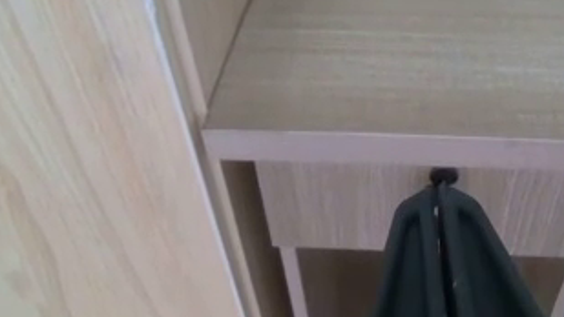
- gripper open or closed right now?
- Closed or nearly closed
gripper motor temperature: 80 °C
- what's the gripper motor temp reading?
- 80 °C
- Tell me the distance from the camera to pixel column 384, row 37. Round it. Reply in plain English.
- Close to 0.52 m.
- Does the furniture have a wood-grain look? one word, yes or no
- Yes
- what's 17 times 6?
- 102
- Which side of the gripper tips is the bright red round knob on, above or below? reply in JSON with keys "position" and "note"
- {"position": "above, right at the tips", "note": "the knob is dark, not bright red"}
- is the drawer @ column 338, row 208 closer than 0.6 m to the camera
- Yes.
